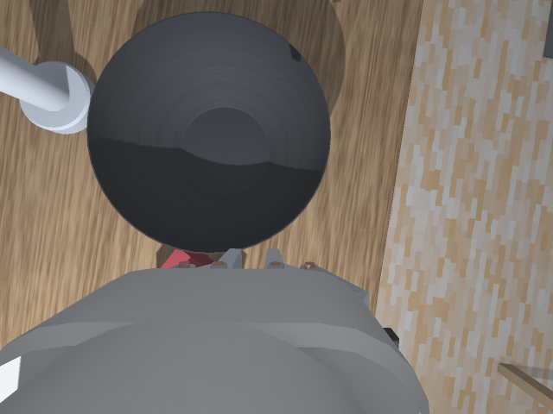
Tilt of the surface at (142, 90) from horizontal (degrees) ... 56
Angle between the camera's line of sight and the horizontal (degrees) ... 88
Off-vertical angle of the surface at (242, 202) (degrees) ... 55
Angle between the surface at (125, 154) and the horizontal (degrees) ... 56
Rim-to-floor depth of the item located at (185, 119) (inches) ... 3.4
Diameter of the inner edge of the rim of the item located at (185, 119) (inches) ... 9.7
